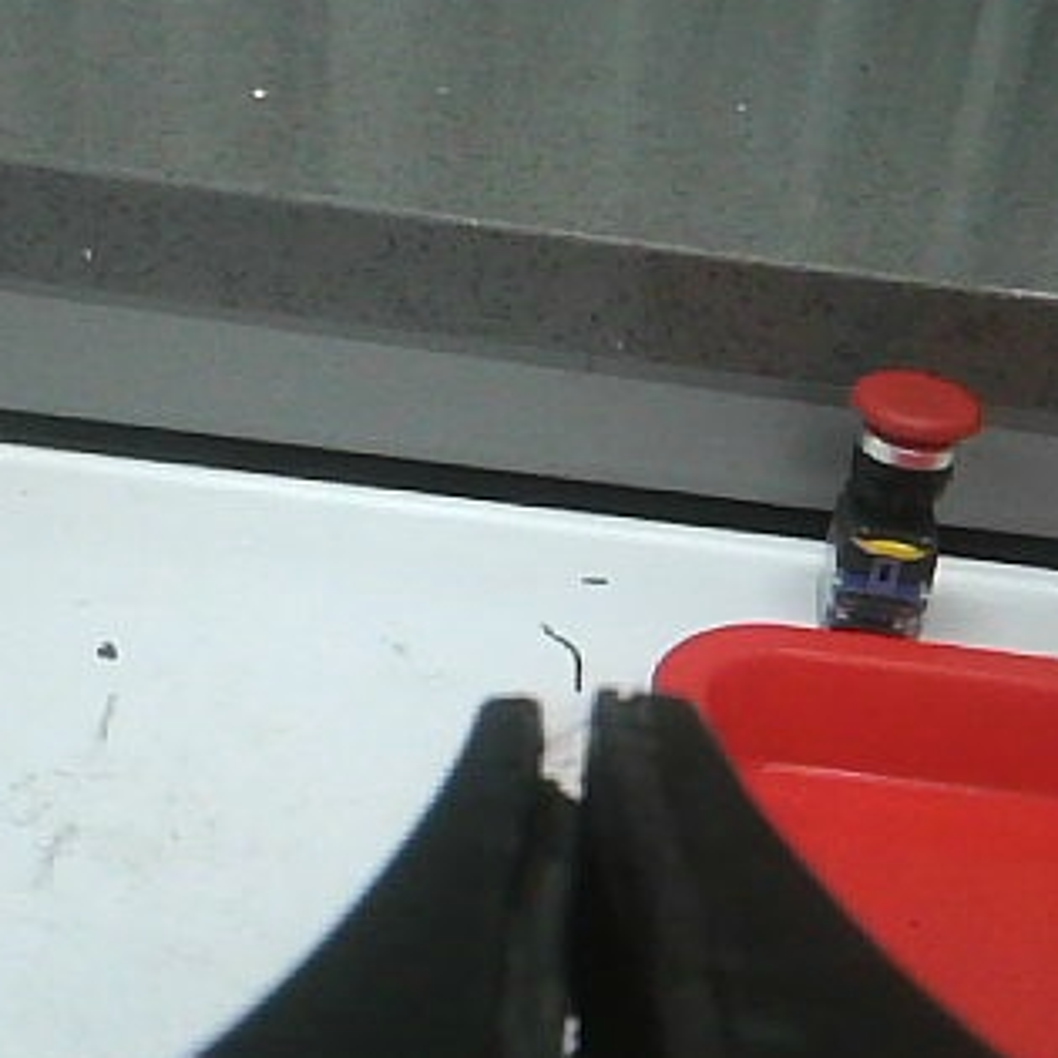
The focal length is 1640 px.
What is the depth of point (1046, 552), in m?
0.565
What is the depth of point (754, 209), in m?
0.559
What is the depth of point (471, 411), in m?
0.542
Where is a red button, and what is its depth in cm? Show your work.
Position in the image: (915, 411)
Opposite edges: (858, 409), (979, 409)
Size in pixels = 979 - 858 = 121 px
True size: about 3.5 cm
Distance = focal length * true size / size in pixels = 1640 * 3.5 / 121 = 47.4 cm
